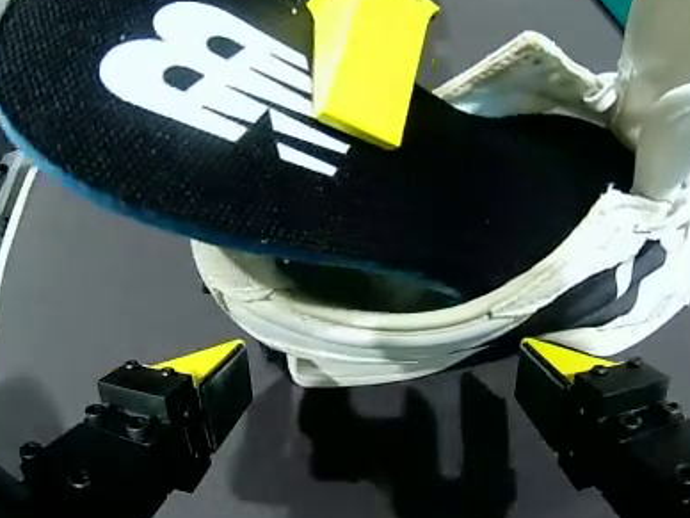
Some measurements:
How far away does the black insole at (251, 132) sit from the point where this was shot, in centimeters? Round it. 6
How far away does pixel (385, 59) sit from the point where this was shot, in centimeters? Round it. 7
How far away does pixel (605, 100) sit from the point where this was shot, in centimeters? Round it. 10
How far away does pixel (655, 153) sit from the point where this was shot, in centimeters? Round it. 7
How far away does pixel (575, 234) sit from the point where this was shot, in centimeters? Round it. 8
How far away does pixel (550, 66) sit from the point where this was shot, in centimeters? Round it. 10
